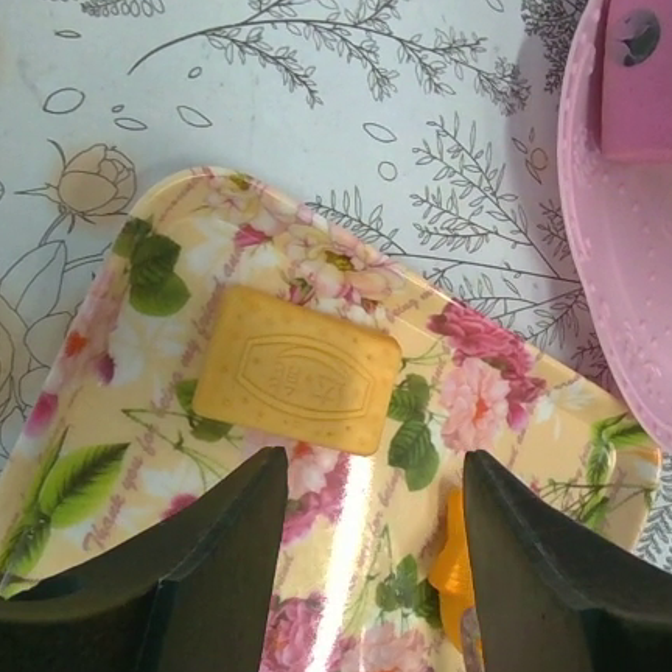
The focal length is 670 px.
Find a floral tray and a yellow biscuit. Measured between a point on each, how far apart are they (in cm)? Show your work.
Floral tray: at (119, 458), depth ~ 16.9 cm
Yellow biscuit: at (297, 378), depth ~ 18.2 cm
Gap across the image ~ 4.8 cm
Depth gap = 18.2 - 16.9 = 1.3 cm
Distance = sqrt(gap across the image**2 + depth gap**2) = sqrt(4.8**2 + 1.3**2) = 5.0 cm
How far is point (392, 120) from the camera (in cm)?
20.2
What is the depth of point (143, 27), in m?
0.164
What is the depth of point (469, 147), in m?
0.217
